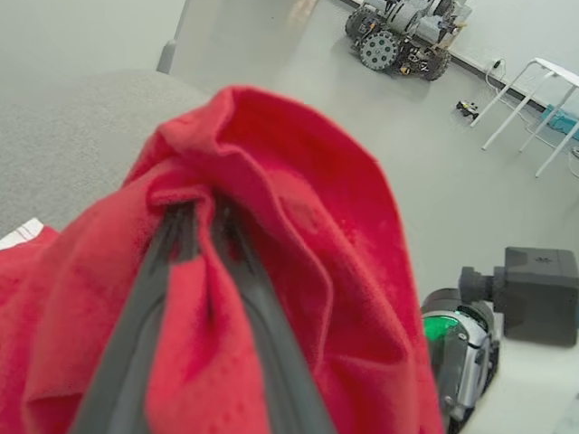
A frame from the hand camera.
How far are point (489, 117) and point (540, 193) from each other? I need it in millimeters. 875 mm
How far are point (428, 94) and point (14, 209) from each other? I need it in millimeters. 3206 mm
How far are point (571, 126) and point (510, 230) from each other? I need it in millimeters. 1909 mm
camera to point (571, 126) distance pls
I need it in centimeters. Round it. 359 cm
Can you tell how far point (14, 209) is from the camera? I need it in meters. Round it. 0.31 m
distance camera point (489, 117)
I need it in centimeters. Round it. 334 cm
